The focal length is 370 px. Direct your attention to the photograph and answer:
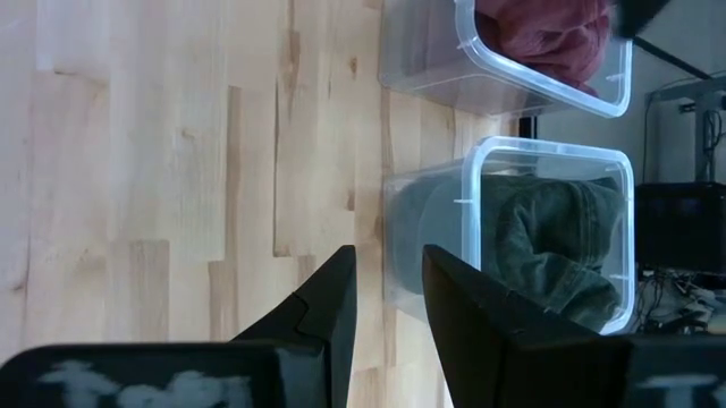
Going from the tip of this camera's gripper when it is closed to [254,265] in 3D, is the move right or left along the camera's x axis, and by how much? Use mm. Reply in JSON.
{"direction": "left", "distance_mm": 108}

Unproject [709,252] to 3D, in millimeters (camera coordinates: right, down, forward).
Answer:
(1928, 269, 2026)

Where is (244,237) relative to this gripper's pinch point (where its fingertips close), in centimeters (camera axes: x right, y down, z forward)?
(-11.6, 1.2, 22.7)

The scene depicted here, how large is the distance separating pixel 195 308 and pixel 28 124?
0.182m

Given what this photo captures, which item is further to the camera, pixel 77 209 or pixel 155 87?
pixel 155 87

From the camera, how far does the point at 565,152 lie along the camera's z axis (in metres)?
0.332

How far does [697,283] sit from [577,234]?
11.094ft

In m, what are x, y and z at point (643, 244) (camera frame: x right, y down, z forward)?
(1.759, 0.253, 2.277)

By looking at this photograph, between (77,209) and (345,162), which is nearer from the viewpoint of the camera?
(77,209)

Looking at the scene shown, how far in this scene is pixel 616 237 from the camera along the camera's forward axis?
40.0 cm

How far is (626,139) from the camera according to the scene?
99.05 inches

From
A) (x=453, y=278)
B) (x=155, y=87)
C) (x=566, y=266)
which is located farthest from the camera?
(x=566, y=266)

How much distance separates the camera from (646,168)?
2.649 meters

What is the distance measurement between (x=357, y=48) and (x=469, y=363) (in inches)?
14.91

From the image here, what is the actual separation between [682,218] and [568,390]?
9.138ft

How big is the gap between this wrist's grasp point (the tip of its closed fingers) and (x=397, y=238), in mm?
301

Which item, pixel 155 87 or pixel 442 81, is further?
pixel 442 81

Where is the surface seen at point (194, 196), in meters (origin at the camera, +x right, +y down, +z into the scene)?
(-0.141, -0.006, 0.314)

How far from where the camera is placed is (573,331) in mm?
61

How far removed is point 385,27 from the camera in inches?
16.30

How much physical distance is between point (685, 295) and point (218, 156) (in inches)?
144.46

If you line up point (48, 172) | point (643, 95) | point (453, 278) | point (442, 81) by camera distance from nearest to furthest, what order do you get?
point (453, 278)
point (48, 172)
point (442, 81)
point (643, 95)

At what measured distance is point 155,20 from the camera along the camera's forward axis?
0.977ft

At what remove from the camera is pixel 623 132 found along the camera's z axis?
249.8 centimetres

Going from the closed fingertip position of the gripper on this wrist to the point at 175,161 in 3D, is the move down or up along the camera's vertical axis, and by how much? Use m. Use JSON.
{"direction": "up", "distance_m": 0.054}

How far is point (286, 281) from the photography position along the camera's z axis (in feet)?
1.171

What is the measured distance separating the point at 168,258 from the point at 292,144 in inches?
5.85
